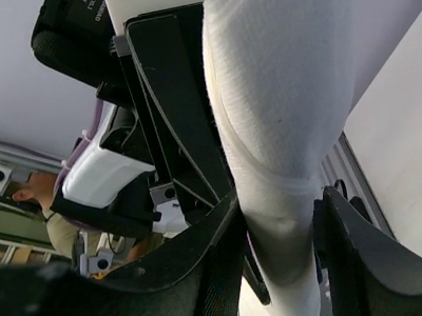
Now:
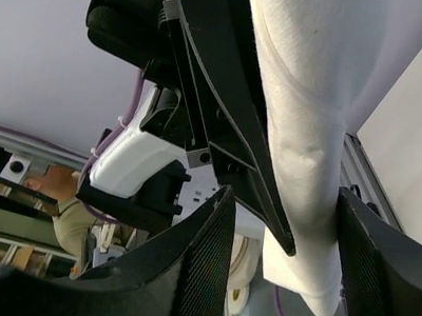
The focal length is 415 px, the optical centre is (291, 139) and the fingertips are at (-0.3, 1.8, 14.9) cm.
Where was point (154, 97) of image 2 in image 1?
[112, 115]
